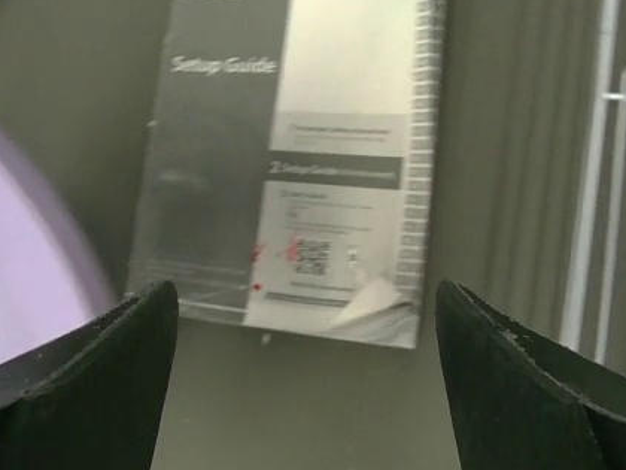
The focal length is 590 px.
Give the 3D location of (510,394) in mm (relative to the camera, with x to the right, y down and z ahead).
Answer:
(32, 26, 95)

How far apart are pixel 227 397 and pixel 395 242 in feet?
0.451

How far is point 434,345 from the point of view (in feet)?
1.065

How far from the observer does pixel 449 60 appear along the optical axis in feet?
1.111

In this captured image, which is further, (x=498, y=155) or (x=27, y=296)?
(x=498, y=155)

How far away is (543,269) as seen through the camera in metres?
0.313

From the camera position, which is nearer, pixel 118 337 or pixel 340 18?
pixel 118 337

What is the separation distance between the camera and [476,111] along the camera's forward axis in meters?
0.331

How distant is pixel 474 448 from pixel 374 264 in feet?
0.703

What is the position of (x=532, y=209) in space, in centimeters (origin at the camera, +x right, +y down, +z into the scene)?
(12.0, -1.4, 31.7)

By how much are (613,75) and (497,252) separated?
11.6cm

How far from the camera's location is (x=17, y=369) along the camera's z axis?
0.296 feet

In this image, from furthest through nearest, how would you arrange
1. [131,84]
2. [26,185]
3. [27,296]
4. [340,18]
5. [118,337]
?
1. [131,84]
2. [340,18]
3. [27,296]
4. [26,185]
5. [118,337]

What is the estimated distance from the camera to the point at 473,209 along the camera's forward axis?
0.326m

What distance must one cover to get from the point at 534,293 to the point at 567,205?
51 millimetres

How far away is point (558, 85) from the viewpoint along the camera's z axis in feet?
1.051

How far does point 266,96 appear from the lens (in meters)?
0.361

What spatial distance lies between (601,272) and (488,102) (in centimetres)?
11.1

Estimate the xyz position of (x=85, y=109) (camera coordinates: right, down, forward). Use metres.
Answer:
(-0.158, -0.087, 0.404)

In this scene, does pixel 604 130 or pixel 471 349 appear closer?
pixel 471 349

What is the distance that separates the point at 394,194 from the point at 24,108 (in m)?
0.278

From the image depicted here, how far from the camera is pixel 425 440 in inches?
12.62

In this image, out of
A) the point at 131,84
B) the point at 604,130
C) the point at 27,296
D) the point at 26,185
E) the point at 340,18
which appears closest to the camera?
the point at 26,185
